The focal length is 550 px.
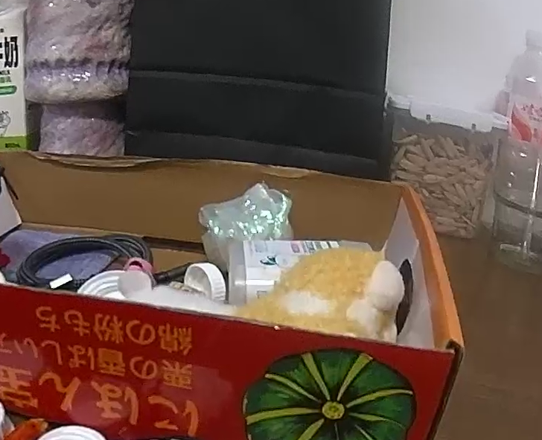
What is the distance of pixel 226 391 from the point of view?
0.185 metres

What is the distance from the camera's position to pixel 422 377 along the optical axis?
172 mm

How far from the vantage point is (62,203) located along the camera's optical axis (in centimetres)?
42.6

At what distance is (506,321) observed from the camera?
0.366m

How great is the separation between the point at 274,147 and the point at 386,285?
0.329m

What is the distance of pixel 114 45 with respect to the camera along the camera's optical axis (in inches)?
22.29

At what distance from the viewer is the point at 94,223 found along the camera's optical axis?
16.83 inches

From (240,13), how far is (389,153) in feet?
0.640

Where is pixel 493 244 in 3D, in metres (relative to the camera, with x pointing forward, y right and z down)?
(0.496, 0.210, 0.015)

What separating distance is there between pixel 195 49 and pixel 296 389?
43.0cm

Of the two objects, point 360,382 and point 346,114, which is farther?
point 346,114

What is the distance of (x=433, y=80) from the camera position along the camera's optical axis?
598 mm

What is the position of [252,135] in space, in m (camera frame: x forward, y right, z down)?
(0.543, -0.017, -0.084)

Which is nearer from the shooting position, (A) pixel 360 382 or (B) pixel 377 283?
(A) pixel 360 382

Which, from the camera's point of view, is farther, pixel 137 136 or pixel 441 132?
pixel 137 136

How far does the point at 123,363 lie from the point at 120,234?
21.4cm

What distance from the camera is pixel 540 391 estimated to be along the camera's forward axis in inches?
11.08
